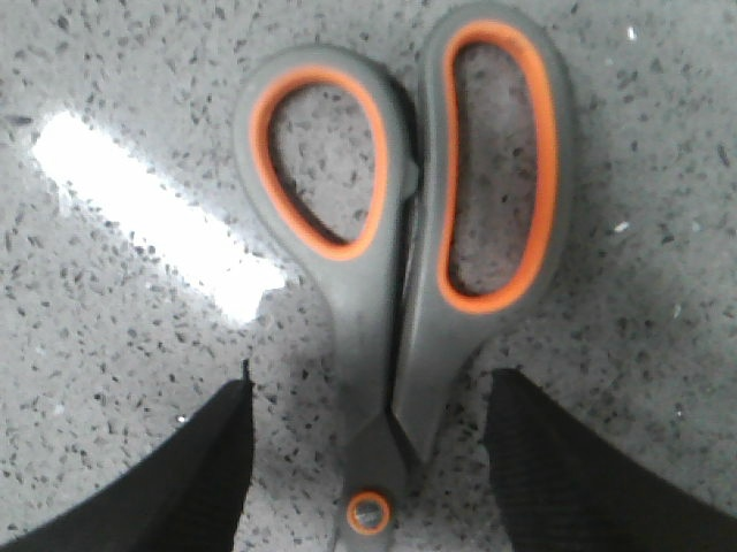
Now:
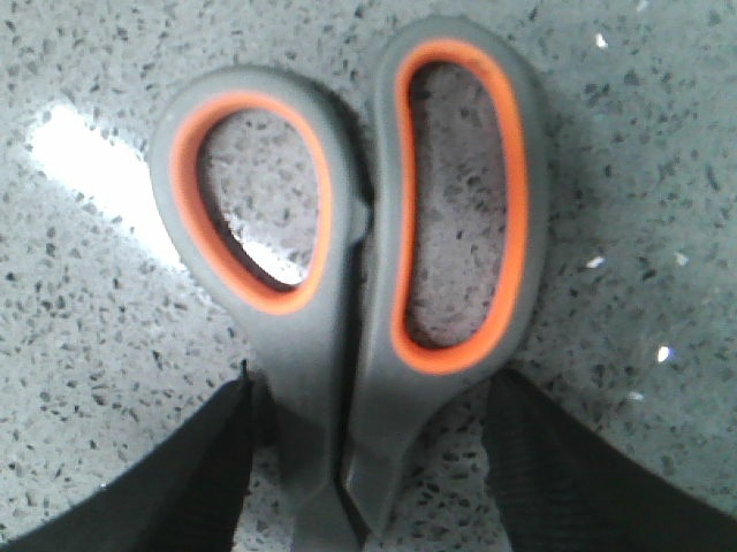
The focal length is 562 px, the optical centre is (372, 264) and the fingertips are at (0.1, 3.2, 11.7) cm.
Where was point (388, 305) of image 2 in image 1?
[435, 253]
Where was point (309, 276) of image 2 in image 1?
[367, 227]
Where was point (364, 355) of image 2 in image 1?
[413, 297]
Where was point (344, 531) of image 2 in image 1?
[396, 460]
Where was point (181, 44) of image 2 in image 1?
[271, 23]
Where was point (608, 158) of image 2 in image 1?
[635, 135]
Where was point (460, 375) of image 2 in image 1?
[496, 315]
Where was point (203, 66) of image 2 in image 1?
[288, 43]
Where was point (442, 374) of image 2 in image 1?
[481, 313]
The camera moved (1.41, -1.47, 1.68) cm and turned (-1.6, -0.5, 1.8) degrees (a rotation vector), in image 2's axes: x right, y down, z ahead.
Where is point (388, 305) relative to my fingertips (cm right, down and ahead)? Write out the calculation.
Match in image 1: (435, 253)
Lens distortion: small
Corrected for the turn = (435, 253) rotated by (1.6, 0.5, -1.8) degrees = (439, 235)
Shift in y = 235 - 305 = -70 px
Pixels from centre = 235 - 264 = -29 px
Depth = (focal length · move down - pixels from centre · move ahead) / shift = (562 · (-1.47) - (-29) · 1.68) / (-70) = (-826.14 - (-48.72)) / (-70) = -777.42 / (-70) = 11.1 cm
Right of the camera = (x - centre x) · depth / focal length = (388 - 372) · 11.1 / 562 = 0.3 cm
Down from the camera = (y - centre y) · depth / focal length = (305 - 264) · 11.1 / 562 = 0.8 cm
From the fingertips = (right, down, depth) - fingertips = (0.3, 0.8, 11.1) - (0.1, 3.2, 11.7) = (0.2, -2.4, -0.6) cm
Would the fingertips close on that exact spot? no
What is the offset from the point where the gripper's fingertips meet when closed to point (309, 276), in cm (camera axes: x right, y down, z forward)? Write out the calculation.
Match in image 1: (367, 227)
Lens distortion: small
Corrected for the turn = (367, 227) rotated by (1.6, 0.5, -1.8) degrees = (370, 211)
Shift in y = 211 - 276 = -65 px
Pixels from centre = 211 - 264 = -53 px
Depth = (focal length · move down - pixels from centre · move ahead) / shift = (562 · (-1.47) - (-53) · 1.68) / (-65) = (-826.14 - (-89.04)) / (-65) = -737.1 / (-65) = 11.3 cm
Right of the camera = (x - centre x) · depth / focal length = (309 - 372) · 11.3 / 562 = -1.3 cm
Down from the camera = (y - centre y) · depth / focal length = (276 - 264) · 11.3 / 562 = 0.2 cm
From the fingertips = (right, down, depth) - fingertips = (-1.3, 0.2, 11.3) - (0.1, 3.2, 11.7) = (-1.4, -3.0, -0.4) cm
Would the fingertips close on that exact spot? no
